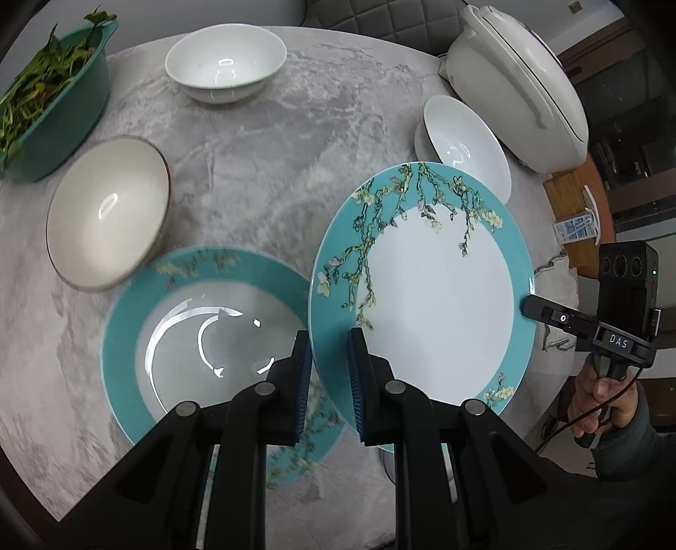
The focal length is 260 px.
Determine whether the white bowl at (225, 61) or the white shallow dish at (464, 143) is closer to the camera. the white bowl
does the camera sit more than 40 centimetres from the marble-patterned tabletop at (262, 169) no
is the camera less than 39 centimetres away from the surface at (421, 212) yes
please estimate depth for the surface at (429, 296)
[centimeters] 15.5 centimetres
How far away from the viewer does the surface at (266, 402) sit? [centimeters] 6.9 centimetres
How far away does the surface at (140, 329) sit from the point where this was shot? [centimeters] 18.7 centimetres
